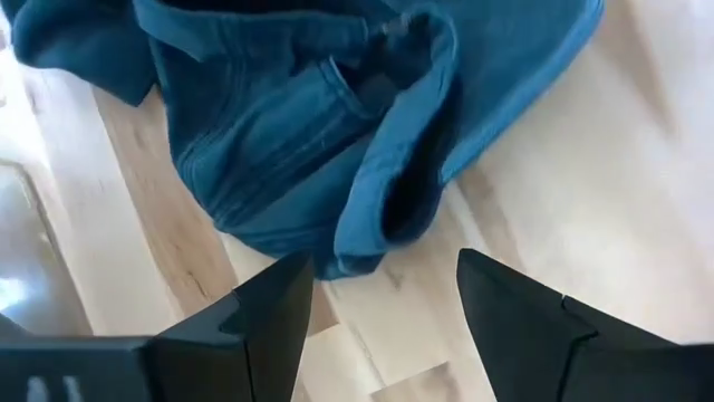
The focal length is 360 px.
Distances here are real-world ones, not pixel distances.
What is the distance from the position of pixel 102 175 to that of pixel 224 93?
10.6 cm

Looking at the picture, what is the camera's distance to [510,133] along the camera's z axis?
0.20 m

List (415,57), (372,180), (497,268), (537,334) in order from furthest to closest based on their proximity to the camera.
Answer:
1. (415,57)
2. (372,180)
3. (497,268)
4. (537,334)

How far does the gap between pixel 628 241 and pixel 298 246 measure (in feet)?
0.56

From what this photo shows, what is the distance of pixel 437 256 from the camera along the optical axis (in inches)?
7.71

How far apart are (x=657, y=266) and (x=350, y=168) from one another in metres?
0.16

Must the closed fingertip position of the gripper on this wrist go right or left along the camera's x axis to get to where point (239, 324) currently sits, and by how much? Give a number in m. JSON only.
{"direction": "left", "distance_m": 0.030}

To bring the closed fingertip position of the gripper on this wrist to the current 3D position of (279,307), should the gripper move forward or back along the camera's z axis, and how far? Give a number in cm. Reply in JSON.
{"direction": "back", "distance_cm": 3.9}

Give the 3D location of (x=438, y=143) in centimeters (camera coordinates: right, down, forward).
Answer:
(3.6, -2.8, 16.6)

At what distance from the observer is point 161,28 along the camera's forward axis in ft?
0.56

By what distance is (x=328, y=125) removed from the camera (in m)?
0.18

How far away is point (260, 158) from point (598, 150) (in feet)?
0.58

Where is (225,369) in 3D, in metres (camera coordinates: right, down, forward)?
(-0.018, 0.022, 0.049)

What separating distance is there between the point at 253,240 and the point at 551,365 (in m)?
0.15

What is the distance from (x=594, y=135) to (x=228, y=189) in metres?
0.19

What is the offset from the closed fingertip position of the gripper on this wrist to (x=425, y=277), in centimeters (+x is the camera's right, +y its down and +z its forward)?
(2.6, 2.0, 8.6)

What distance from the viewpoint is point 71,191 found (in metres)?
0.23

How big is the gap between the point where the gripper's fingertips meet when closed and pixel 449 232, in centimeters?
9.5

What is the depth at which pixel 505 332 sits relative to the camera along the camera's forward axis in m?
0.08

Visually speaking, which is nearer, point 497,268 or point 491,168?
point 497,268

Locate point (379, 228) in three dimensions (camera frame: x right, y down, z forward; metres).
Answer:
(0.008, 0.010, 0.152)

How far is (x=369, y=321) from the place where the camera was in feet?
0.65

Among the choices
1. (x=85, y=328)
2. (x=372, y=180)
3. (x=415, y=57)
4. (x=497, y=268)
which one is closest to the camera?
(x=497, y=268)

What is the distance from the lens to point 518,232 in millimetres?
191

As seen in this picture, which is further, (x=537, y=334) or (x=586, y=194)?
(x=586, y=194)

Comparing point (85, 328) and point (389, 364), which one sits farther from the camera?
point (85, 328)

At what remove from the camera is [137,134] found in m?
0.23
